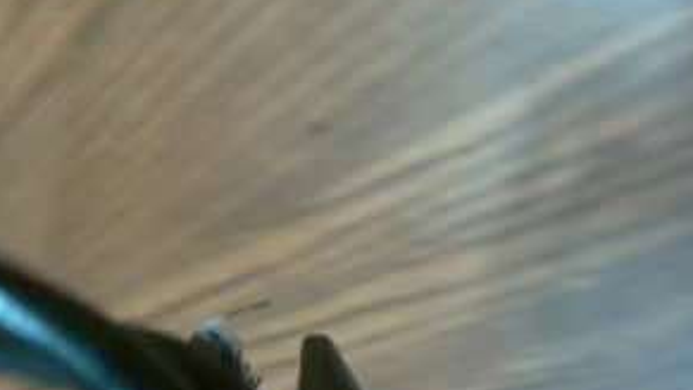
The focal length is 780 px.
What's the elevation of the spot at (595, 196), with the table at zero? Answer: about 0 millimetres
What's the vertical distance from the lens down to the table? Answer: about 211 millimetres
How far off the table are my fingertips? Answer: about 133 millimetres
